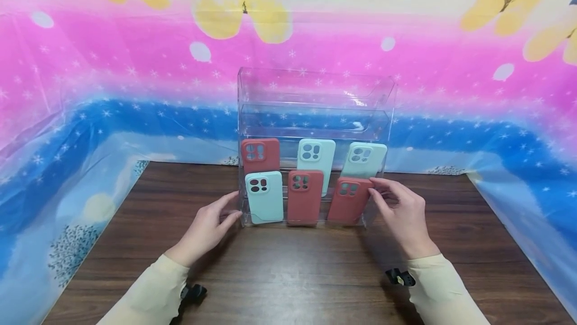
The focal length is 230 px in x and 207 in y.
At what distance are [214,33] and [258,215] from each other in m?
0.416

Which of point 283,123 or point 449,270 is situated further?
point 283,123

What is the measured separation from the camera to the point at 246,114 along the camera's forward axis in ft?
1.734

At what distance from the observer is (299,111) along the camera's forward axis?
0.543 metres

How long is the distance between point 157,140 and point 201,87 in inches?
9.28

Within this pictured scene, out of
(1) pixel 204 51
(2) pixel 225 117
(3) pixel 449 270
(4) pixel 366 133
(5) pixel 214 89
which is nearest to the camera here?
(3) pixel 449 270

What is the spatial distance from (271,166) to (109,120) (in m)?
0.428

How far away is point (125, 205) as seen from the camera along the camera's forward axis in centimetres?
55.9

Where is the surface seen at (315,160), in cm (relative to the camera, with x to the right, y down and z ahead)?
(4.8, -0.7, 47.7)

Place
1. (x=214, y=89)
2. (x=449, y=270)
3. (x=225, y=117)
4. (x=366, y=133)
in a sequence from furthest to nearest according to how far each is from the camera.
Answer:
(x=366, y=133) > (x=225, y=117) > (x=214, y=89) > (x=449, y=270)

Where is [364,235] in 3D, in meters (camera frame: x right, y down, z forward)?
(0.178, 0.195, 0.555)

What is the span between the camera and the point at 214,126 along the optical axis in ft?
1.861

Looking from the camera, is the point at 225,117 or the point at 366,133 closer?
the point at 225,117

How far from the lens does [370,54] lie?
45.6 cm

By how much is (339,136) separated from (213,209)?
376 mm

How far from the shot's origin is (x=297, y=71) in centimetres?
46.4

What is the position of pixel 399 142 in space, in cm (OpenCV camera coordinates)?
(29.9, -6.5, 63.0)

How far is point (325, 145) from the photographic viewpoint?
0.461 metres

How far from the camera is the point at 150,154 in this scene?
0.646 meters

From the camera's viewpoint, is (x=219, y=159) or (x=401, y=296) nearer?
(x=401, y=296)

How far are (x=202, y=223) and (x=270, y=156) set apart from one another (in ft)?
0.617

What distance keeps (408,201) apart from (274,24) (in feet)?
1.366

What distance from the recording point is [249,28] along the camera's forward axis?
15.69 inches
